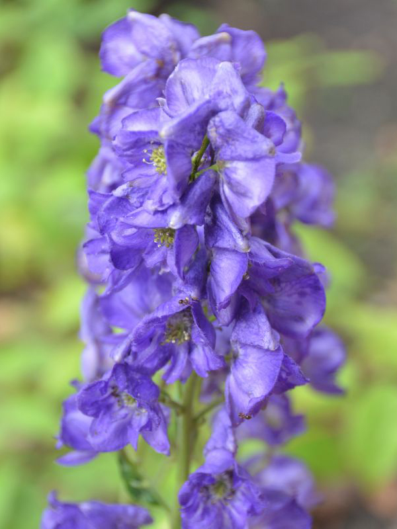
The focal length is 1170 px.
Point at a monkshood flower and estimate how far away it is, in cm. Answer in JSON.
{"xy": [94, 338], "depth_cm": 38.8}
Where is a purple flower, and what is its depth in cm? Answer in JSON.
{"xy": [251, 365], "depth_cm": 32.4}
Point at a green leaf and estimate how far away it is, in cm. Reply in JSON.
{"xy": [137, 483], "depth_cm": 38.2}
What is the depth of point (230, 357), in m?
0.336
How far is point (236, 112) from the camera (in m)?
0.303
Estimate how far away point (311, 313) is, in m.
0.337
